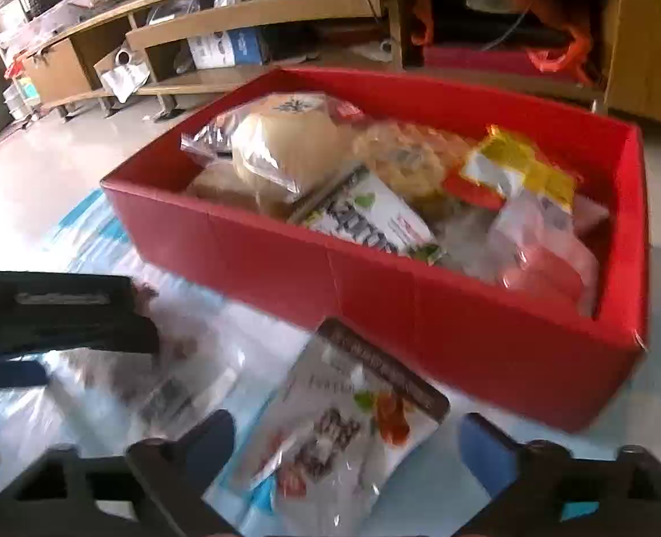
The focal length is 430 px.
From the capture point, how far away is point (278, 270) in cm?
18.8

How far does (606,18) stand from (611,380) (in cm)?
80.8

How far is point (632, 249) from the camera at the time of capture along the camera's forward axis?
0.483ft

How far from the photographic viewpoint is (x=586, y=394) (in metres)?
0.13

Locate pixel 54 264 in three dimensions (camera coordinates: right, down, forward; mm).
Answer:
(-237, -10, 310)

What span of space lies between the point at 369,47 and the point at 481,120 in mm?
769

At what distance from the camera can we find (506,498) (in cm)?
6.2

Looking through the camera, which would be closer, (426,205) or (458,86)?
(426,205)

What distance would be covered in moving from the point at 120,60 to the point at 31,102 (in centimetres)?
104.0

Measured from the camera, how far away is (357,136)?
265 mm

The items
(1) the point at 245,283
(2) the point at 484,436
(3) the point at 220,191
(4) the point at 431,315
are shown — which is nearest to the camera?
(2) the point at 484,436

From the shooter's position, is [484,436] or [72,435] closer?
[484,436]

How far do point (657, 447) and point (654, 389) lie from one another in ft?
0.10

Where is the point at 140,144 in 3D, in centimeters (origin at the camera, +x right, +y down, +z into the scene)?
(-53.9, -36.6, 109.8)

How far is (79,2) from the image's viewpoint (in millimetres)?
996

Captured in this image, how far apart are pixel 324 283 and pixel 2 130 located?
288.2 centimetres

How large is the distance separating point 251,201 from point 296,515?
0.16 metres

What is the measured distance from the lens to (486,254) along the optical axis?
185 millimetres

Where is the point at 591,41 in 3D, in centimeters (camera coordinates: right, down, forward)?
(48.9, -45.8, 62.2)

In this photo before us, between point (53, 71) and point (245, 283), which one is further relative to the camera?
point (53, 71)

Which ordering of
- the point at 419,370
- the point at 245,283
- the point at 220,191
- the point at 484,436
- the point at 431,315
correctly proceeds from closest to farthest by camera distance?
the point at 484,436 < the point at 431,315 < the point at 419,370 < the point at 245,283 < the point at 220,191

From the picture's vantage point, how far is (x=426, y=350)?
168 mm

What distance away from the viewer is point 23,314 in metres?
0.12
